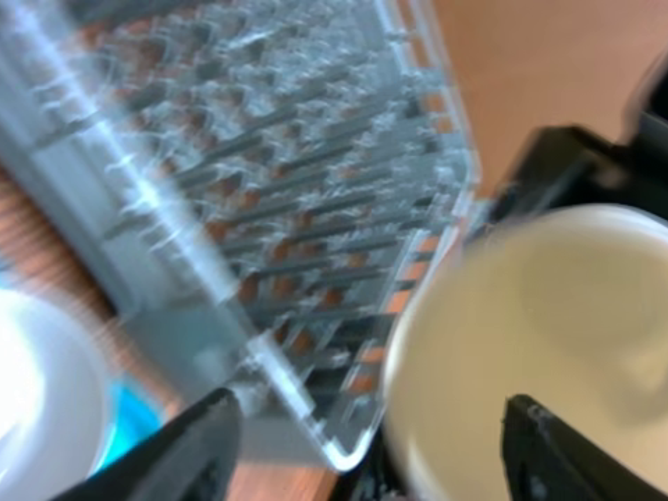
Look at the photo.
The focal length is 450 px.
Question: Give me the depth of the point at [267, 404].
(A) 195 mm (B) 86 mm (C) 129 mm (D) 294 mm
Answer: D

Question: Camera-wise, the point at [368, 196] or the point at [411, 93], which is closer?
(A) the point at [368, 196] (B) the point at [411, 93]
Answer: A

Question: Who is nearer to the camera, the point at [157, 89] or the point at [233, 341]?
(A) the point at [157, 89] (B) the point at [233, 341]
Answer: B

